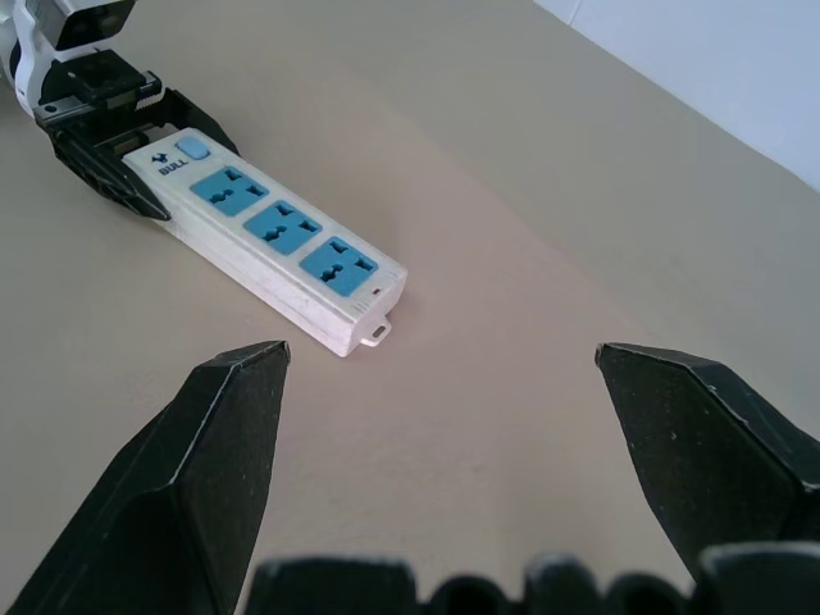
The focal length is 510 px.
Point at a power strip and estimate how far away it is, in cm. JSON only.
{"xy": [288, 253], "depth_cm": 27.7}
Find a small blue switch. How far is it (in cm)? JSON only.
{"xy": [188, 146], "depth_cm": 30.4}
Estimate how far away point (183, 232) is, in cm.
29.9
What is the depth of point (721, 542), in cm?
6.8
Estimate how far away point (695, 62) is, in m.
0.519
